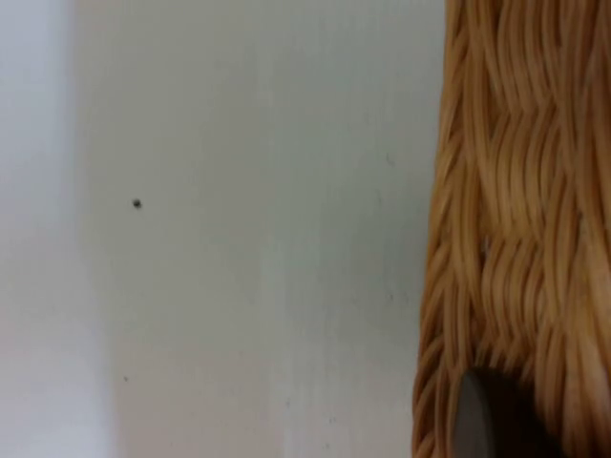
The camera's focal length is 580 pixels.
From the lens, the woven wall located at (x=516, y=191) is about 5 inches away.
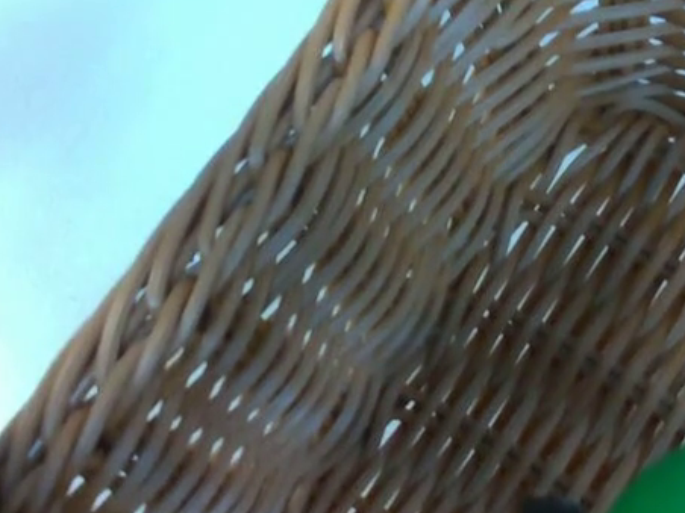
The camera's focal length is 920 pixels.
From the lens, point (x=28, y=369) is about 11 inches away.
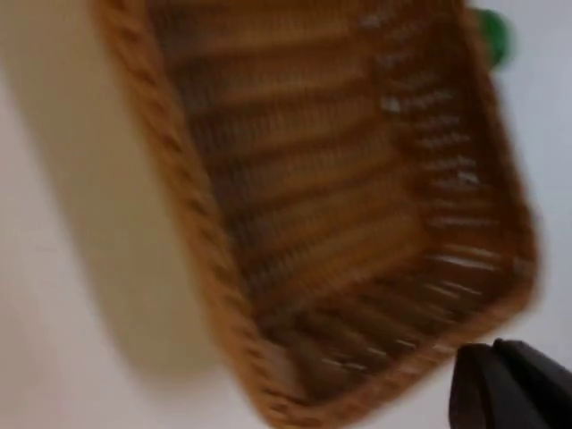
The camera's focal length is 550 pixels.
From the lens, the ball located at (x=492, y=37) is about 14 inches away.
